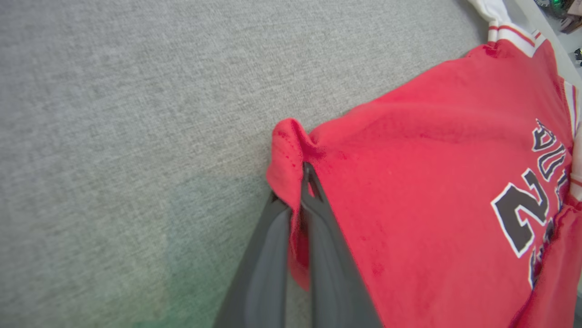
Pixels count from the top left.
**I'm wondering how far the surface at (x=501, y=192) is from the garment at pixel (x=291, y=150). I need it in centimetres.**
16

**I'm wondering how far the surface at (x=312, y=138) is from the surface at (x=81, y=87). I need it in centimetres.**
10

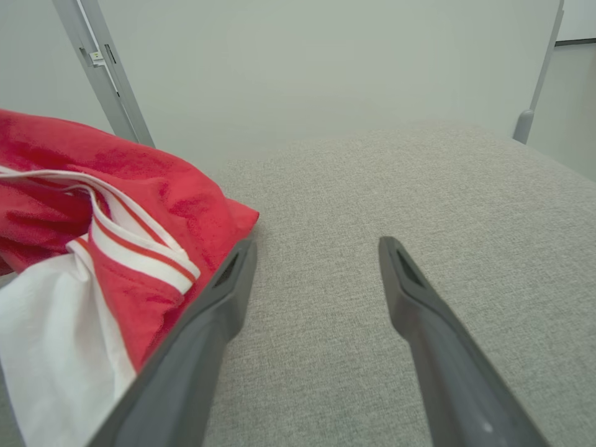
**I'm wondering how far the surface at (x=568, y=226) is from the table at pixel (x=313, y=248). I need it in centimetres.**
22

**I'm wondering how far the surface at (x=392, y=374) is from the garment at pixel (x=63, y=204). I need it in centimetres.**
21

